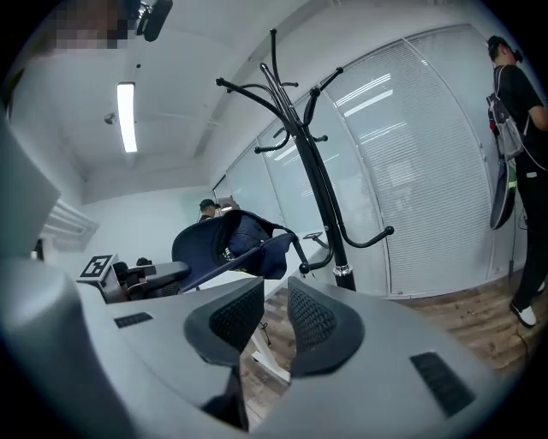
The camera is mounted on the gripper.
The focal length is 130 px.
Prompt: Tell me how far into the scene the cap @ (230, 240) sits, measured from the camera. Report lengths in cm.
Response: 26.2

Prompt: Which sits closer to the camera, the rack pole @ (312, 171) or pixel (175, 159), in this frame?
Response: rack pole @ (312, 171)

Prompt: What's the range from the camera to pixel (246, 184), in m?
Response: 2.057

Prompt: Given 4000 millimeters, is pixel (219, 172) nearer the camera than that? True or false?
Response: true

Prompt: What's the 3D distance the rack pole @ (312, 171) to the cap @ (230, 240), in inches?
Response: 9.5

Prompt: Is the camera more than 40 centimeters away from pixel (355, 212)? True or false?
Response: true

